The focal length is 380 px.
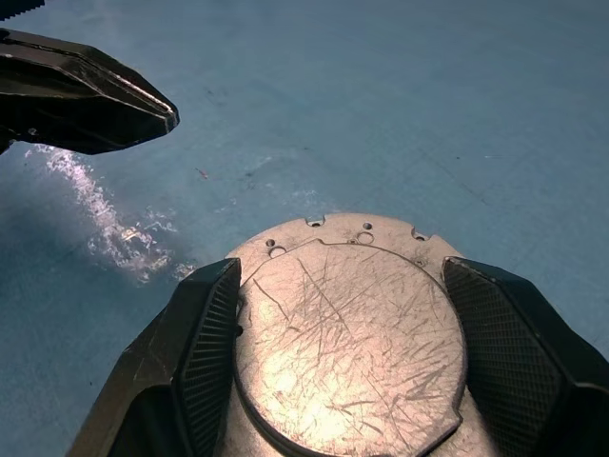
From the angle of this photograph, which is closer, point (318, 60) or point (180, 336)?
point (180, 336)

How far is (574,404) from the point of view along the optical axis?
59 mm

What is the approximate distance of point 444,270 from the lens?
10.1cm

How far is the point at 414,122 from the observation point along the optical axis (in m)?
0.221

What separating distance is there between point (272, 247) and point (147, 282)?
7.1cm

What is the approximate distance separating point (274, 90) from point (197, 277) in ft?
0.629

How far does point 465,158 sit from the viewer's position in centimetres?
19.9

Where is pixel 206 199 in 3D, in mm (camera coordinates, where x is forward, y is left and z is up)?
(188, 47, 14)

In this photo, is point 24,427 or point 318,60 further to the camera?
point 318,60

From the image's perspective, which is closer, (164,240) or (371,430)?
(371,430)

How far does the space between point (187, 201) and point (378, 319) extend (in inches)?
4.98

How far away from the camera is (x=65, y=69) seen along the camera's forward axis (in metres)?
0.105

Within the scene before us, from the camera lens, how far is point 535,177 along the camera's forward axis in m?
0.188

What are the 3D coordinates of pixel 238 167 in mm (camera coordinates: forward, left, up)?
(203, 33, 33)

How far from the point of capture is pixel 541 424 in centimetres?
6.3

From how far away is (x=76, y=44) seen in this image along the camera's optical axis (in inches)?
4.49

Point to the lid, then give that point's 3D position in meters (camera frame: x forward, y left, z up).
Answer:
(350, 347), at (0.087, -0.012, -0.028)

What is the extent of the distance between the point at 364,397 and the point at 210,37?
31.0 cm
